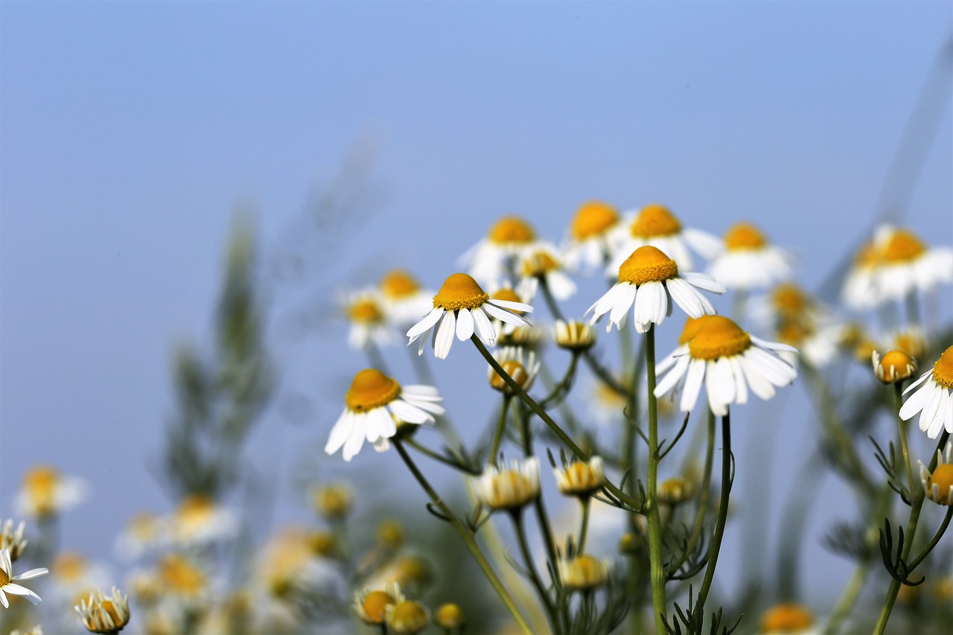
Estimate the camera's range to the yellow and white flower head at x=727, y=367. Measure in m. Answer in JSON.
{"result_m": 0.209}
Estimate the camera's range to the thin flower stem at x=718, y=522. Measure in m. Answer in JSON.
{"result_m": 0.204}
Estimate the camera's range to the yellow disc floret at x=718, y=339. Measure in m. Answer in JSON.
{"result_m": 0.211}
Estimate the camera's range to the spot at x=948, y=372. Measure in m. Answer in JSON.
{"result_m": 0.213}
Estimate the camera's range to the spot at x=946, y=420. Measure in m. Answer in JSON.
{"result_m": 0.207}
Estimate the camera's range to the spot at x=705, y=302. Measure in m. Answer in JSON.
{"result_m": 0.222}
